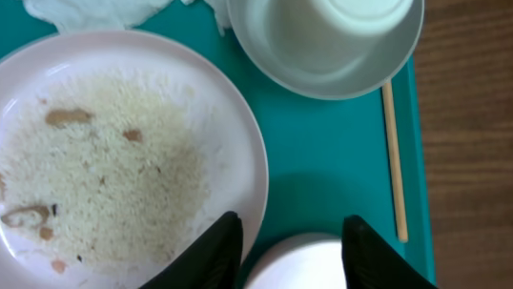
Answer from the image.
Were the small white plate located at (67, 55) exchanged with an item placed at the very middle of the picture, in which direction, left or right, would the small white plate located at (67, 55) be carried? Right
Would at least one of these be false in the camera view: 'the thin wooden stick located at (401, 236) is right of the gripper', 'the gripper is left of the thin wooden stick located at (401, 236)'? No
